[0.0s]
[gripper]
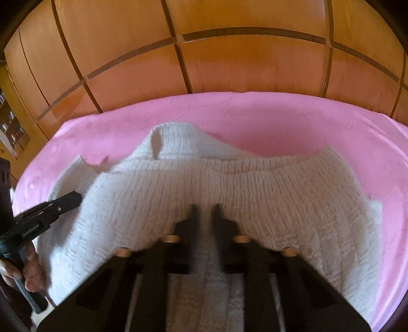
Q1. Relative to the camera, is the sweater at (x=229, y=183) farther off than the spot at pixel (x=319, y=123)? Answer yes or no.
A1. no

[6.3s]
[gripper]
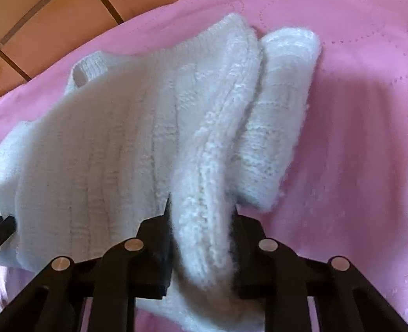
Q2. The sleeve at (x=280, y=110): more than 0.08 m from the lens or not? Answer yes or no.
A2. yes

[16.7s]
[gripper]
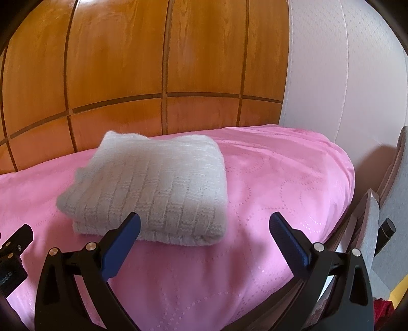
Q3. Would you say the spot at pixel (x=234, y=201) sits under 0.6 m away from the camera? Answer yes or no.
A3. yes

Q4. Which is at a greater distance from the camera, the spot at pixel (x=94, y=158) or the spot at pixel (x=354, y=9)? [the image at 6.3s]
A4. I'd go with the spot at pixel (x=354, y=9).

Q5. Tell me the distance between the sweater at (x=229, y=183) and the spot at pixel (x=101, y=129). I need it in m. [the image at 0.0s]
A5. About 0.345 m, straight-line.

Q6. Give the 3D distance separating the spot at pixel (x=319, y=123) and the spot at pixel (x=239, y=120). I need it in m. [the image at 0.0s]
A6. 0.165 m or so.

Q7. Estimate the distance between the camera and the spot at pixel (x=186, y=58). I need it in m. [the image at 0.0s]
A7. The depth is 0.332 m.

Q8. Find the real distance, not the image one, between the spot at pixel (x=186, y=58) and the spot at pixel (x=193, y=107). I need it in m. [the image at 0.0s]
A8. Looks like 0.159 m.

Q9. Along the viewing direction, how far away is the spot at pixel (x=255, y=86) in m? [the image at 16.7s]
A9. Roughly 0.764 m.

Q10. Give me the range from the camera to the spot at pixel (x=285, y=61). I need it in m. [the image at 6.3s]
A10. It's about 0.174 m away.

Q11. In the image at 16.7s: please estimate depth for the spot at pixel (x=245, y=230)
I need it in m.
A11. Somewhere near 0.208 m.

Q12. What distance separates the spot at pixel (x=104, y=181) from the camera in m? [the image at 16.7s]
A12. Depth: 0.181 m.

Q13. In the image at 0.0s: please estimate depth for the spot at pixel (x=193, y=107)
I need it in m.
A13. Approximately 0.327 m.

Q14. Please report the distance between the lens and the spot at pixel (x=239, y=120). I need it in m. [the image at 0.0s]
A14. Roughly 0.275 m from the viewpoint.

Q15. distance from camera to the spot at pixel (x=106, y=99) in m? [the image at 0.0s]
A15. The depth is 0.450 m.

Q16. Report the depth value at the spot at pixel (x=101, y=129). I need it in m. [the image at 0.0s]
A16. Roughly 0.319 m from the viewpoint.

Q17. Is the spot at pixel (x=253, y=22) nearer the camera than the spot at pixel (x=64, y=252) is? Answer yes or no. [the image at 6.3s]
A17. no

